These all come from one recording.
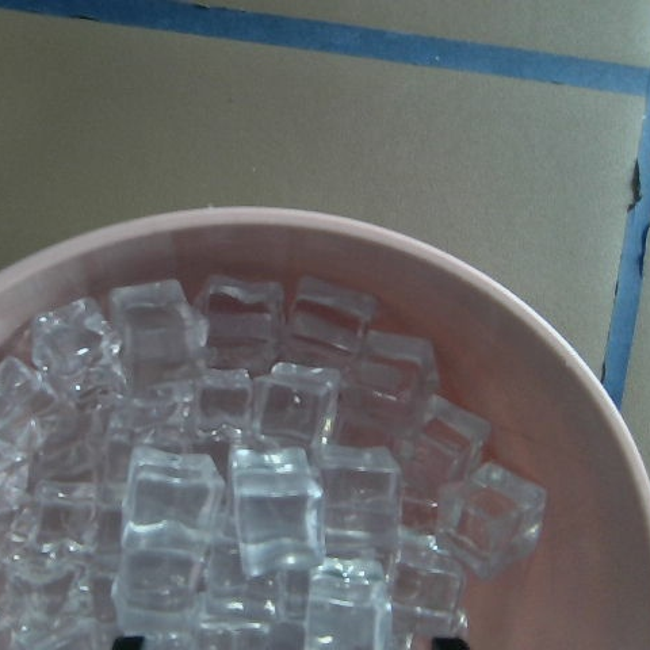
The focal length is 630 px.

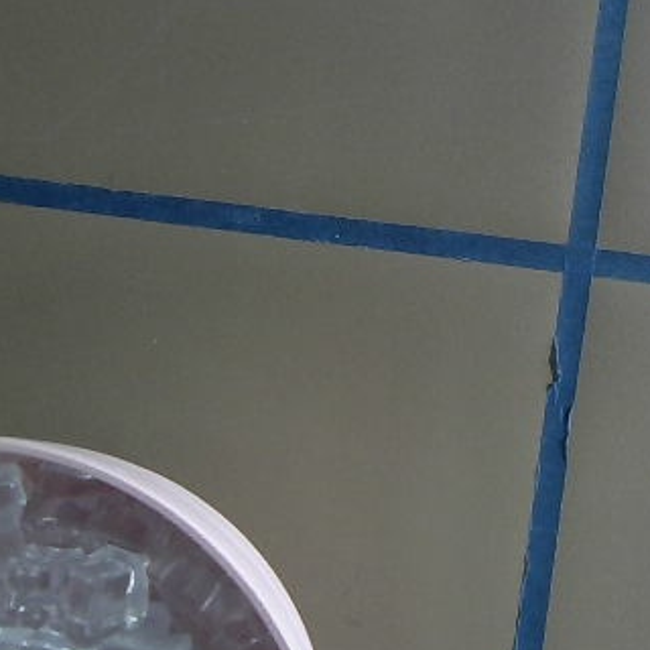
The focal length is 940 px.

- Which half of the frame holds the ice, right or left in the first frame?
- Right.
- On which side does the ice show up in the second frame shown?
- Left.
